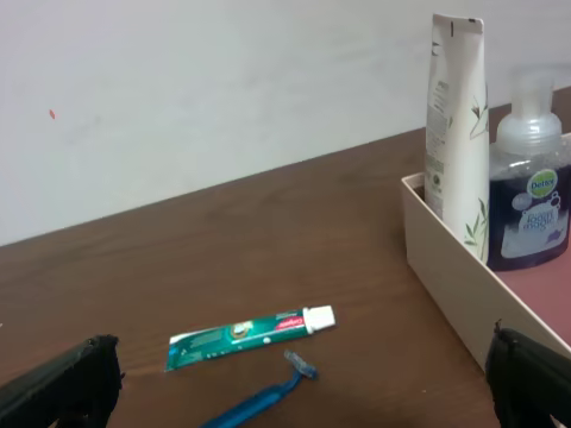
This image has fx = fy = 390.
Q: What is the depth value of the toothpaste @ x=251, y=333, in mm?
A: 318
Q: What is the depth value of point x=217, y=41, in mm?
A: 520
Q: What is the depth value of point x=387, y=382, in mm?
A: 268
Q: What is the depth value of the tube @ x=456, y=131, in mm?
A: 239
Q: What is the depth value of point x=402, y=140, in mm?
A: 611
Q: What is the depth value of point x=356, y=94, in mm?
A: 590
Q: Check whether the distance from the camera to point x=145, y=114 exceeds 1300 millimeters.
A: No
Q: the camera and point x=525, y=255 less than 200 millimeters apart?
A: No
